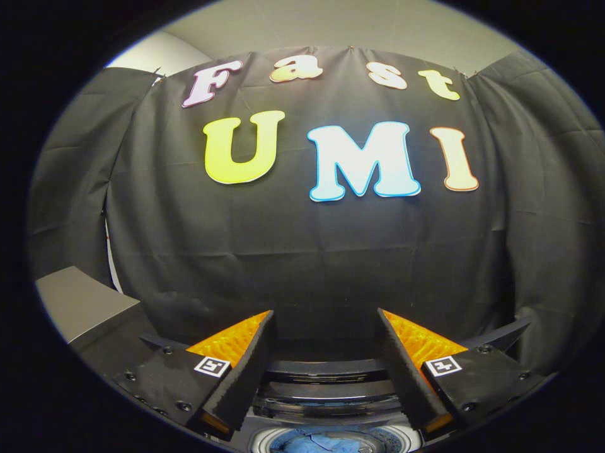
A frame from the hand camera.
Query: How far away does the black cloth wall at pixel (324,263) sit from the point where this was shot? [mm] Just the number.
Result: 627
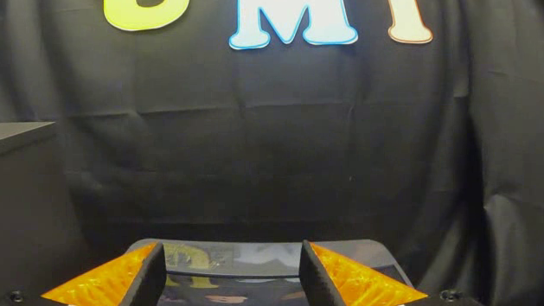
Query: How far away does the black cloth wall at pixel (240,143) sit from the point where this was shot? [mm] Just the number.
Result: 762
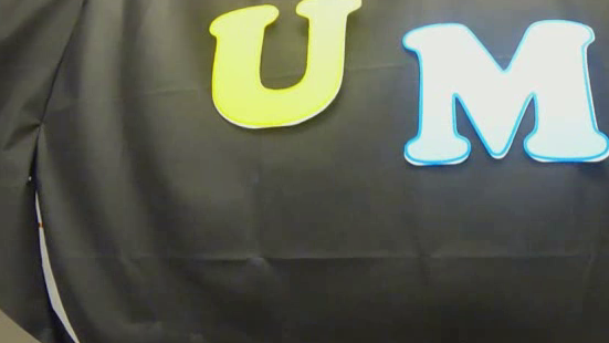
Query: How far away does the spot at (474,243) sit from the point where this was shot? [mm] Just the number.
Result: 524
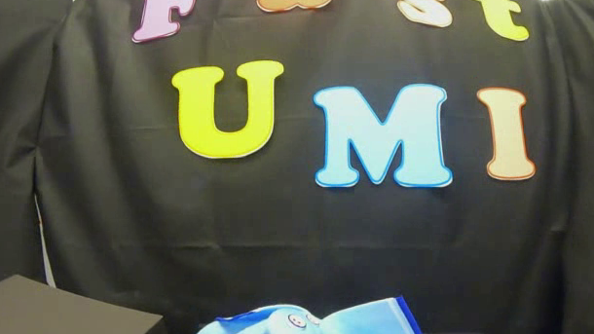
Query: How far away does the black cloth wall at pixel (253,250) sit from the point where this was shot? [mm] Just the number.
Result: 834
